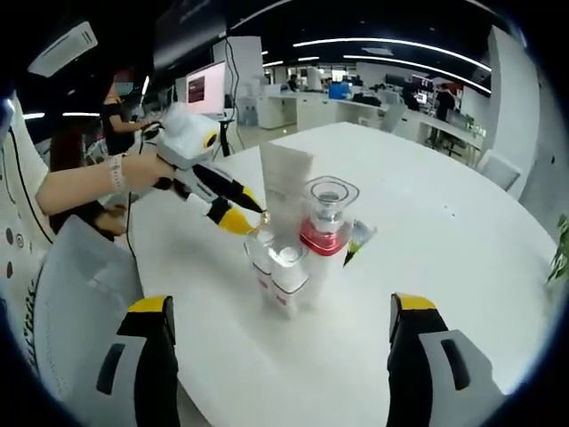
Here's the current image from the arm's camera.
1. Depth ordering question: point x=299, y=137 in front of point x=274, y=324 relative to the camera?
no
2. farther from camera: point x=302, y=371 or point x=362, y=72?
point x=362, y=72
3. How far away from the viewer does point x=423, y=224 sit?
~317 millimeters
